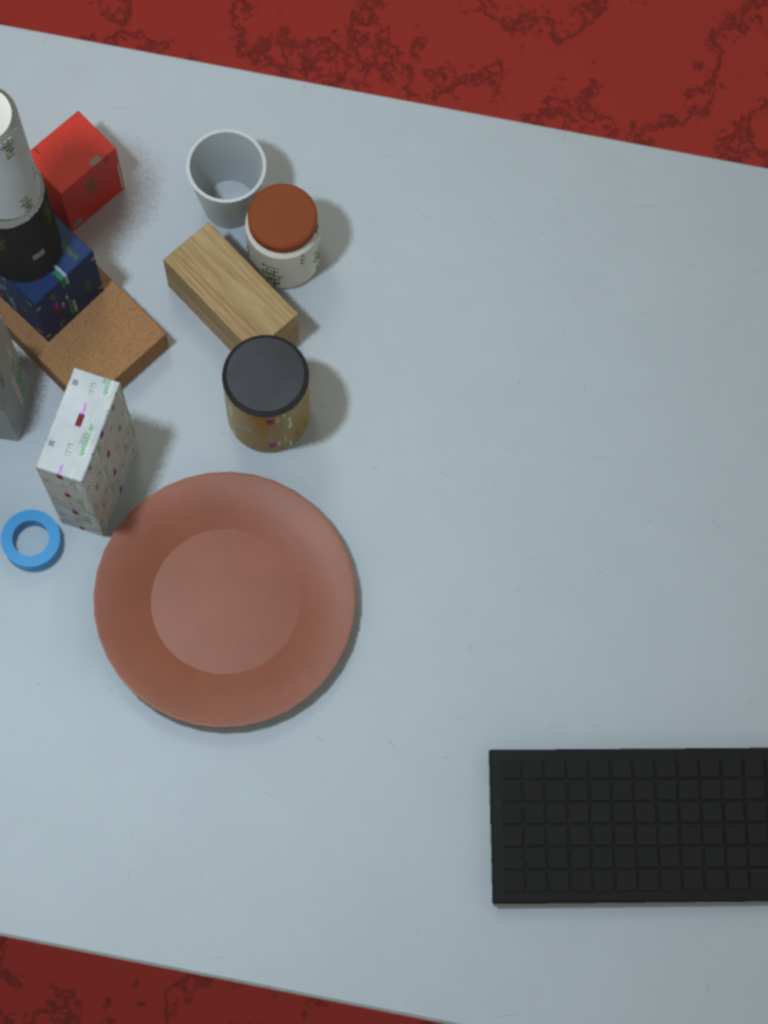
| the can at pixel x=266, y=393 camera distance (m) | 1.75 |
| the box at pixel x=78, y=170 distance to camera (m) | 1.82 |
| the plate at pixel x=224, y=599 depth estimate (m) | 1.81 |
